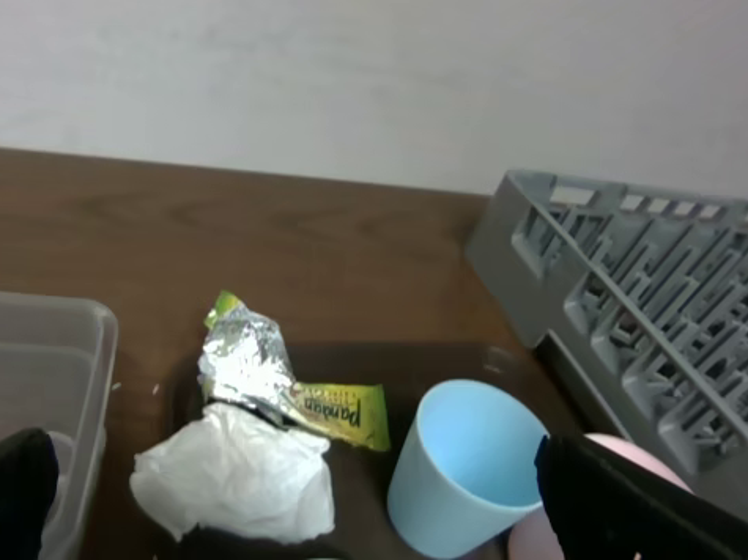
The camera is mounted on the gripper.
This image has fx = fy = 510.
how far left-right is the napkin at <236, 472> relative to the hand
Answer in centimeters.
Answer: The left/right displacement of the napkin at <236, 472> relative to the tool tip is 3.6 cm left.
to reach the blue cup at <463, 456> do the jaws go right?
Answer: Yes
How far ahead, along the approach direction, is the napkin at <236, 472> from the gripper fingers, in centimeters?
Answer: The forward distance from the fingertips along the tool axis to the napkin at <236, 472> is 14.1 cm.
wrist cam says up or down from the tool axis for the napkin at <236, 472>?
Answer: In my own camera frame, to point at the napkin at <236, 472> I have to go down.
How much distance separates the camera from the blue cup at <463, 456>, in centimeters?
Answer: The z-distance from the camera to the blue cup at <463, 456> is 31.1 cm.
